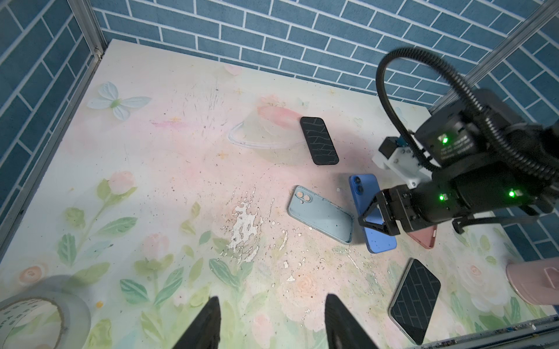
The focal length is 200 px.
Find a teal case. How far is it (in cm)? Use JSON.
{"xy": [317, 212], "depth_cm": 43.2}
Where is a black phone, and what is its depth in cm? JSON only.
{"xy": [317, 136], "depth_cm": 53.4}
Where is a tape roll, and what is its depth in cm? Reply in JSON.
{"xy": [74, 325], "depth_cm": 23.4}
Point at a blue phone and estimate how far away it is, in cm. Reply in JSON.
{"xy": [364, 184], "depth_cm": 39.5}
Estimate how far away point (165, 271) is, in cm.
31.2
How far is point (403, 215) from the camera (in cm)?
27.7
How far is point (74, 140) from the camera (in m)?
0.37
